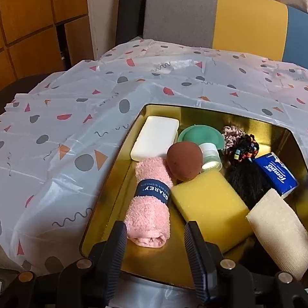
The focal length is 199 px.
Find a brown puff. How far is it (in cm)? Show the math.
Location: (185, 161)
Opposite edges: (180, 141), (188, 181)
Size in pixels = √((188 − 180)² + (181 − 141)²) = 41 px
Physical size ≈ 5.3 cm
Depth = focal length × physical size ÷ size in pixels = 199 × 5.3 ÷ 41 = 25.7 cm
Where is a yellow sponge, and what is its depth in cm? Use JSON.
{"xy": [211, 203], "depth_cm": 22.7}
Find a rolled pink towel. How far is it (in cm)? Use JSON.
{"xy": [148, 206], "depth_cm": 21.7}
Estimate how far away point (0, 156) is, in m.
0.339
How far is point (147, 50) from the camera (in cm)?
71.1
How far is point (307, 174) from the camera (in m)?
0.236
